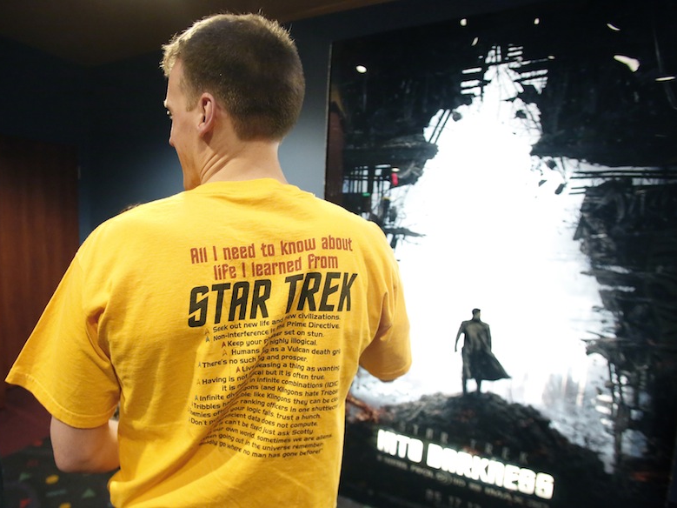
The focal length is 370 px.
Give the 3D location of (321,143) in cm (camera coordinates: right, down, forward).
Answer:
(-9, -60, 203)

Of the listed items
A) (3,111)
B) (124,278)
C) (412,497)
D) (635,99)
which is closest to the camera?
(124,278)

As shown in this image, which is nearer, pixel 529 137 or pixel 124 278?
pixel 124 278

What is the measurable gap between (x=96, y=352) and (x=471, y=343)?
52.7 inches

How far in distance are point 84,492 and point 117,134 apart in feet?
7.92

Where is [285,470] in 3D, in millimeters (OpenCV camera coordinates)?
(-84, 341, 591)

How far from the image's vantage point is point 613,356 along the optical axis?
1.30m

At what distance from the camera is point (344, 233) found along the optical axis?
624mm

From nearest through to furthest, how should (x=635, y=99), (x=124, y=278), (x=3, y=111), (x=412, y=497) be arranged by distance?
(x=124, y=278) → (x=635, y=99) → (x=412, y=497) → (x=3, y=111)

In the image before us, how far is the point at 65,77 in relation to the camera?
2923 millimetres

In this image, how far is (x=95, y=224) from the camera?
3.19 m

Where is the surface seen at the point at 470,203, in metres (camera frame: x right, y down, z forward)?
(0.52, -0.20, 1.48)

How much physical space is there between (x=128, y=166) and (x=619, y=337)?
126 inches

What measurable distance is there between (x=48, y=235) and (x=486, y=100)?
332 cm

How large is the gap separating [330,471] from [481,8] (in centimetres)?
187

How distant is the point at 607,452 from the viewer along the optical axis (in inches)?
52.6

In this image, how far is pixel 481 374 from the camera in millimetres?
1514

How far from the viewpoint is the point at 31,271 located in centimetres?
292

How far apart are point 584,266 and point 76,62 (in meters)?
3.68

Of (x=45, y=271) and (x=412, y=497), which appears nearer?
(x=412, y=497)

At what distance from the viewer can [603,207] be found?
1.29m

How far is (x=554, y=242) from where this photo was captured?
1.36 meters
